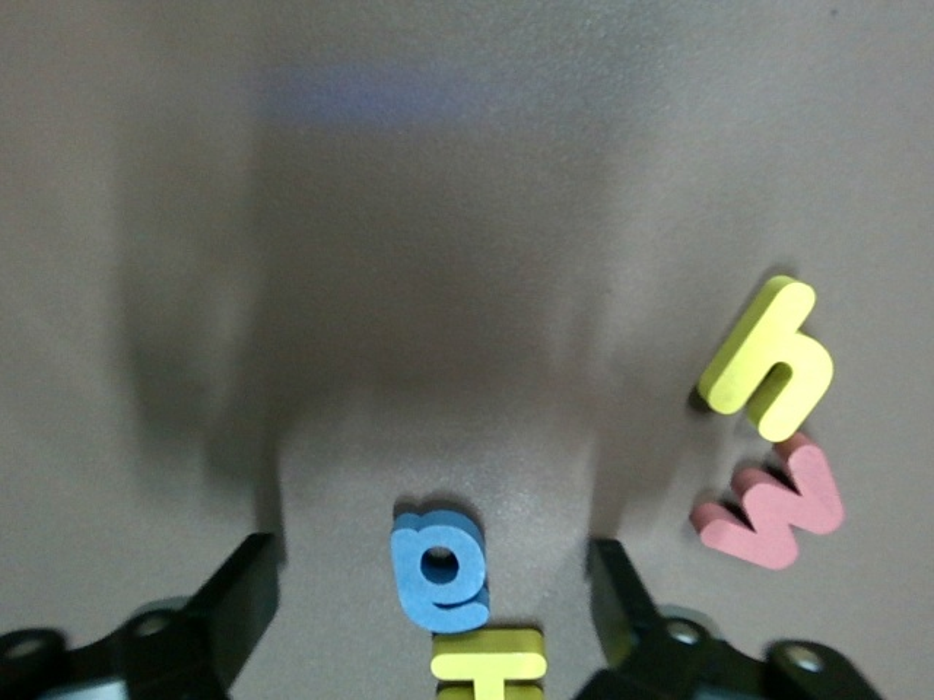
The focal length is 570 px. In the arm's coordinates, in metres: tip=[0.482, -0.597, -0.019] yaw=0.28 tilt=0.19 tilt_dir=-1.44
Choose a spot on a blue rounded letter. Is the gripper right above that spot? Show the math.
Blue rounded letter: at (438, 570)
Going straight down, the gripper lands at: (436, 569)
Offset right in the picture ≈ 0.002 m
Offset up in the picture ≈ 0.010 m
Picture right, in the arm's axes = (cos(yaw), sin(yaw)) = (cos(0.28), sin(0.28)) = (0.961, 0.276)
Picture up, in the arm's axes = (-sin(yaw), cos(yaw)) = (-0.276, 0.961)
Move = offset right * picture right + offset up * picture up = 0.002 * (0.961, 0.276) + 0.010 * (-0.276, 0.961) = (-0.001, 0.010) m
New position = tip + move = (0.482, -0.597) + (-0.001, 0.010) = (0.481, -0.587) m
Distance to move = sqrt((-0.001)^2 + 0.010^2) = 0.010 m
Lined up (within 0.02 m)? 0.010 < 0.02, so yes
